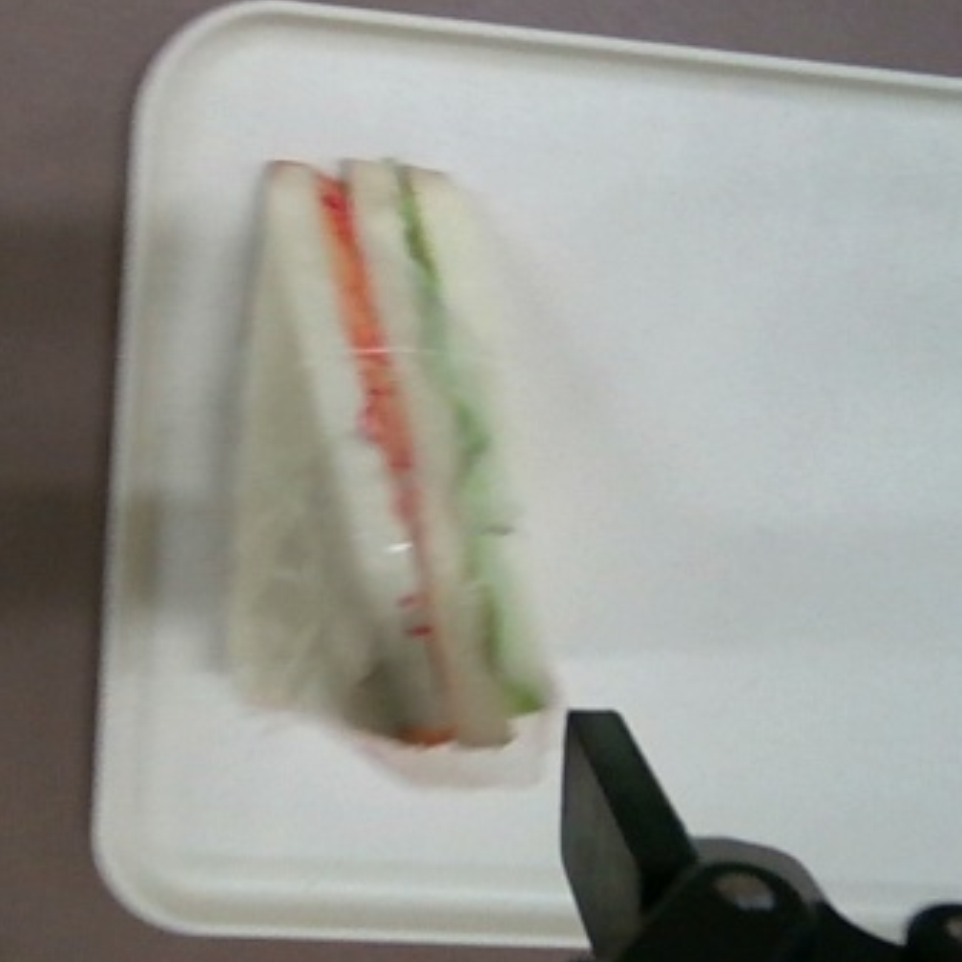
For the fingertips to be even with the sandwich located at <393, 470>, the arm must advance five inches.
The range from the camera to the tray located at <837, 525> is thirteen inches.
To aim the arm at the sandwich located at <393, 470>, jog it one inch to the right and zero inches up.
